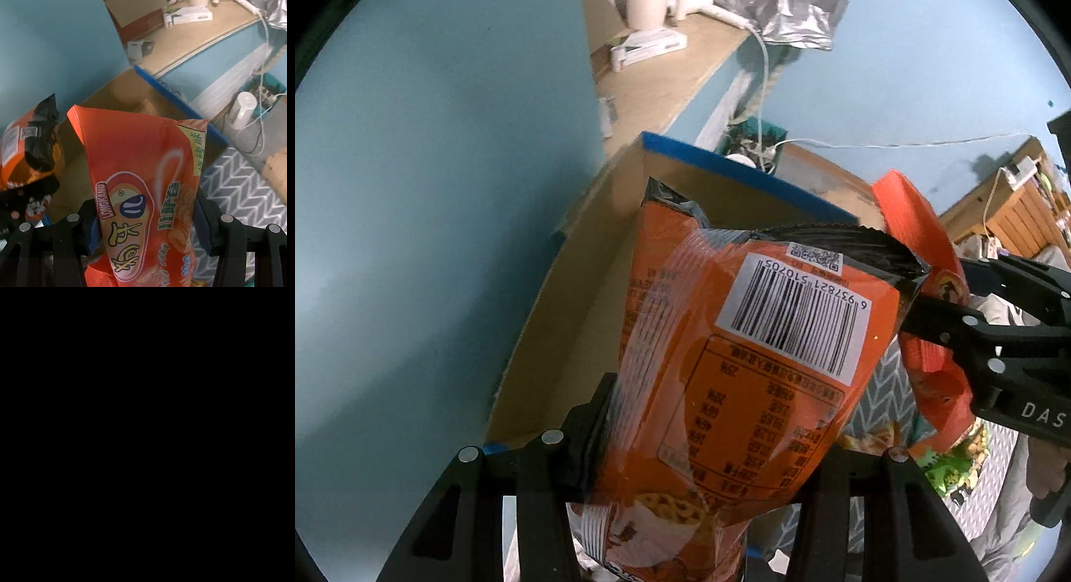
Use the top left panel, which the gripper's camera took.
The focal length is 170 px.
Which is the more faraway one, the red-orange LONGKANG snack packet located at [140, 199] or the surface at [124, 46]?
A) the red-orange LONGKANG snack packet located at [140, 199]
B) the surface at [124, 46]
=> B
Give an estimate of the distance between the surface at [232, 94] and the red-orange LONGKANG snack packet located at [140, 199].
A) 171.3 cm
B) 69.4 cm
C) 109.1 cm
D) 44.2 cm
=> C
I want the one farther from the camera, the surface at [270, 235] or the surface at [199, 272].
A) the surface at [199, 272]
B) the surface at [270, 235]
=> A
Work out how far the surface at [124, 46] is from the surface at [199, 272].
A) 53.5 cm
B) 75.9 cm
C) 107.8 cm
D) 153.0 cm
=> A
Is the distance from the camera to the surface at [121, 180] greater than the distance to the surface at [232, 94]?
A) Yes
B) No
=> B
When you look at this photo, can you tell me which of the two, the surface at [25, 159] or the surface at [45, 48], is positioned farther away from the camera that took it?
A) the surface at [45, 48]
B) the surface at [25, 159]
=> A
